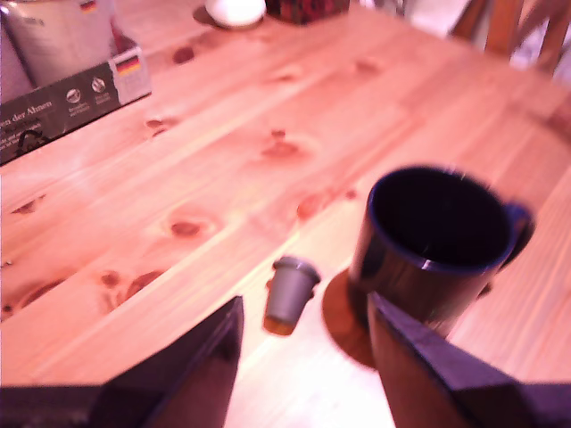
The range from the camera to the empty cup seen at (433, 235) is 28.8 cm.
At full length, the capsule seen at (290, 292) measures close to 5.3 cm.
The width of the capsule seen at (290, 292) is 2.9 cm.
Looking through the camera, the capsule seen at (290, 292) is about 27.2 cm away.
